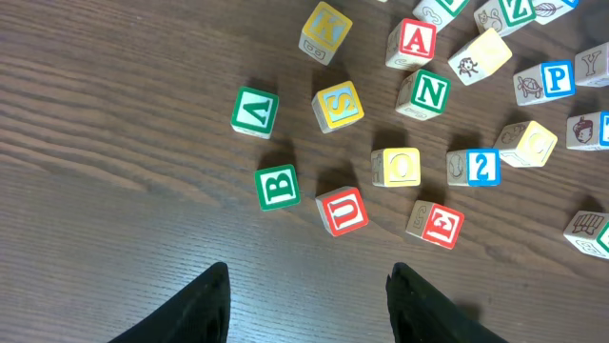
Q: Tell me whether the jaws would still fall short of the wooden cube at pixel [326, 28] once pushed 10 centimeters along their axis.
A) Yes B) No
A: A)
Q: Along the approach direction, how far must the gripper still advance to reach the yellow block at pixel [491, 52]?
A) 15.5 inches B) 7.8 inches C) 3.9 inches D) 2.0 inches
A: B)
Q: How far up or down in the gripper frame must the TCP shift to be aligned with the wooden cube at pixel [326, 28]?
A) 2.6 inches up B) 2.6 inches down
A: A)
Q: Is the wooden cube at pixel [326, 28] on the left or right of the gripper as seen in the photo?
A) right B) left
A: A)
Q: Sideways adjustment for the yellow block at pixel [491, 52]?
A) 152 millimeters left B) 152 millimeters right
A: B)
